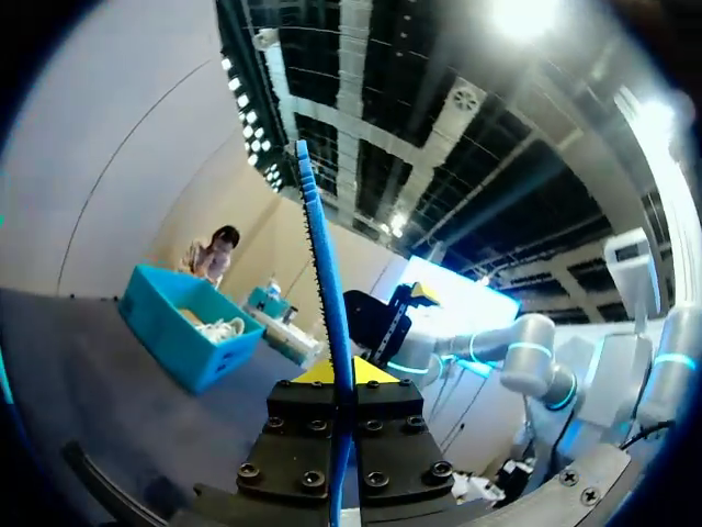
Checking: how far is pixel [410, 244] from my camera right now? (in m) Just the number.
6.756
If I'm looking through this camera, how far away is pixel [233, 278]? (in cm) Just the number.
263.5
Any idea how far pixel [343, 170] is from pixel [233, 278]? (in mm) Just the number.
4483
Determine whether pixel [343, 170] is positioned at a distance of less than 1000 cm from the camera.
yes
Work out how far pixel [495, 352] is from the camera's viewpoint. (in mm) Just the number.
460
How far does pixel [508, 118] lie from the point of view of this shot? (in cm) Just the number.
240.7
